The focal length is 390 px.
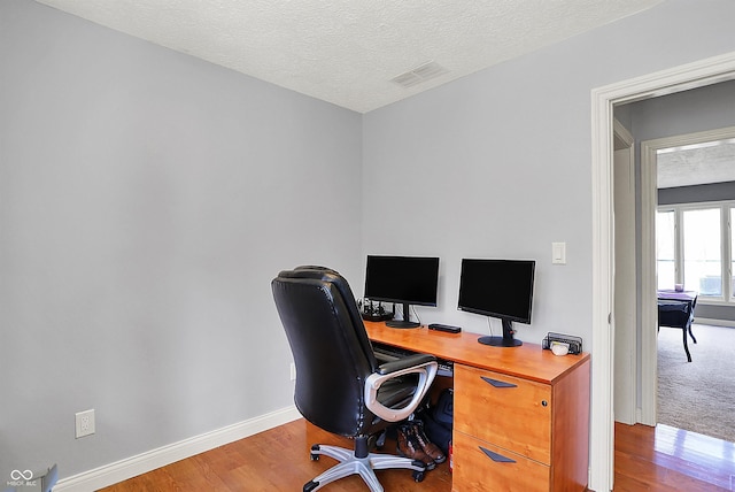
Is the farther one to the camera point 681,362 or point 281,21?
point 681,362

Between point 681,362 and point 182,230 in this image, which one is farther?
point 681,362

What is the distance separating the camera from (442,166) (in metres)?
2.86

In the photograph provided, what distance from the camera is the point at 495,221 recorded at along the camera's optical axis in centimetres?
254

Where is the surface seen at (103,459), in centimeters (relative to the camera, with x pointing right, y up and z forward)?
(-140, -113, 208)

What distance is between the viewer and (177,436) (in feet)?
7.75

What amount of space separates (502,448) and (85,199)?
2402 mm

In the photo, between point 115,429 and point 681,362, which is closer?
point 115,429

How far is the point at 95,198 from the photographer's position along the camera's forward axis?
6.81ft

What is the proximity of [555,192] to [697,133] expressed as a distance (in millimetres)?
1208

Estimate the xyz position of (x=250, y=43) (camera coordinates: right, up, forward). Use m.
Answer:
(-0.67, 1.17, 2.26)

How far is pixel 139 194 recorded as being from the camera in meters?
2.22

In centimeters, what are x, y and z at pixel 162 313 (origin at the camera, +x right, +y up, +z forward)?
(-120, -39, 230)

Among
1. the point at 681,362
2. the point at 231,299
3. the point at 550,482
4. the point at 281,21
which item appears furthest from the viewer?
the point at 681,362

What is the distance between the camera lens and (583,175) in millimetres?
2148

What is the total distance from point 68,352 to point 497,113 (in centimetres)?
280

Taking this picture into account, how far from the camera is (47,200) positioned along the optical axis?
1.94 m

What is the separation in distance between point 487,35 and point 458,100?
608 millimetres

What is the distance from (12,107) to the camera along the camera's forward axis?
1844mm

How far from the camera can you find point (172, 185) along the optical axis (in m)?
2.35

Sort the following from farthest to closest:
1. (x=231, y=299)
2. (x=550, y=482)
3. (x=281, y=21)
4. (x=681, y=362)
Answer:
(x=681, y=362), (x=231, y=299), (x=281, y=21), (x=550, y=482)

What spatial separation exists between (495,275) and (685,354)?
13.8 feet

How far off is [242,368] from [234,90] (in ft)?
6.17
